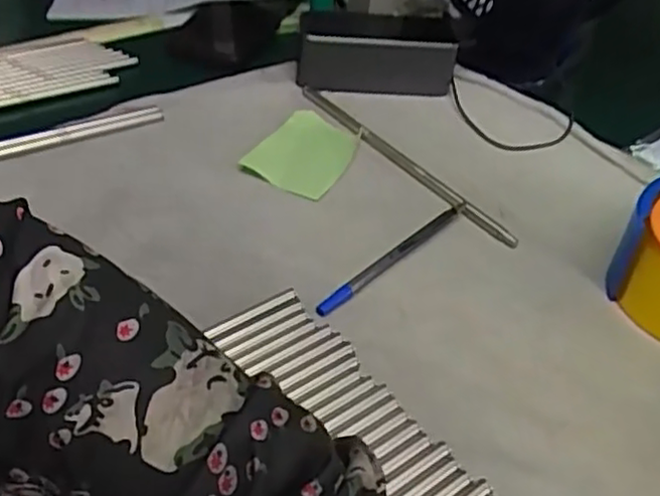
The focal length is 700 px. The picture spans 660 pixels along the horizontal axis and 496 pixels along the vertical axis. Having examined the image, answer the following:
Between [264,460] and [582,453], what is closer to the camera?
[264,460]

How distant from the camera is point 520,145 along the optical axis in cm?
57.3

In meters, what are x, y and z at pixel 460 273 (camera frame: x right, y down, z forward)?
(0.079, 0.015, 0.440)

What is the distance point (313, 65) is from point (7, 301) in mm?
430

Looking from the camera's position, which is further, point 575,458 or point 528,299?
point 528,299

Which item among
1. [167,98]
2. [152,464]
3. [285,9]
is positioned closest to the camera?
[152,464]

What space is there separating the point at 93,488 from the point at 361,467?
3.51 inches

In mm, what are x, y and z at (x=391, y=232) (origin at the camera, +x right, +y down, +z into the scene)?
(38, -10, 447)

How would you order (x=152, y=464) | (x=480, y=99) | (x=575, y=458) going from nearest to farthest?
(x=152, y=464), (x=575, y=458), (x=480, y=99)

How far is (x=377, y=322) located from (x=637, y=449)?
0.14m

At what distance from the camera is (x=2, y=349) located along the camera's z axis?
204 mm

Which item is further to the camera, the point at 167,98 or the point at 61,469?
the point at 167,98

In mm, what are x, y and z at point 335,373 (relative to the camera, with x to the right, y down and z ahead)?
(2, 65, 360)

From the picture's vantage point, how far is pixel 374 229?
0.45m

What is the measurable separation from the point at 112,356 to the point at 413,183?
0.32 metres

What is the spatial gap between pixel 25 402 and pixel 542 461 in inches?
9.52

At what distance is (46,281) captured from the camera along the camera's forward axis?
0.708ft

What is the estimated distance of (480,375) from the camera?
37.8 cm

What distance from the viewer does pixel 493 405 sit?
0.36 m

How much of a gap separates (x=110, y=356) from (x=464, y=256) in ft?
0.93

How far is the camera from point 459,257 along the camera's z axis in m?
0.45

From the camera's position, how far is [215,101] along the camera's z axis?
56.8cm

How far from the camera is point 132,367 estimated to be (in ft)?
0.72
